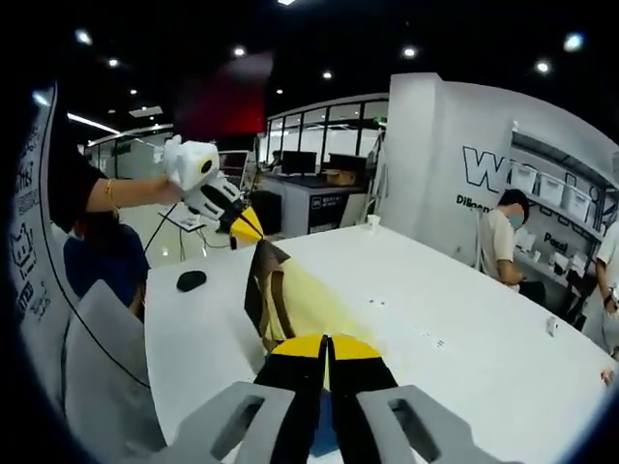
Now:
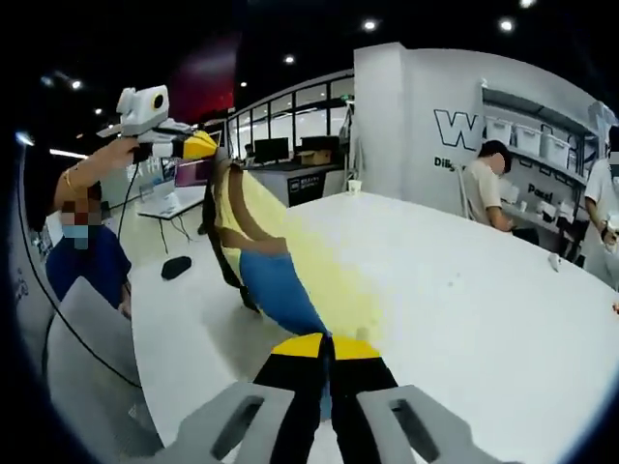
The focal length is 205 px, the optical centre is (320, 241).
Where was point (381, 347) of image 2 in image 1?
hidden
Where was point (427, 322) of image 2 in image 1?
hidden
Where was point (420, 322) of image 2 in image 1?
hidden
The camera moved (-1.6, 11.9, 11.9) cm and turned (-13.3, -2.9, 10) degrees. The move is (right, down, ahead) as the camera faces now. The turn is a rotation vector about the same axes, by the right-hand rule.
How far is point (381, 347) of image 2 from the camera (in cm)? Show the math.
Match in image 1: hidden, so can't triangulate
Depth ≈ 17.6 cm
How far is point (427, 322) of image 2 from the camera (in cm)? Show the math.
Match in image 1: hidden, so can't triangulate
Depth ≈ 19.5 cm
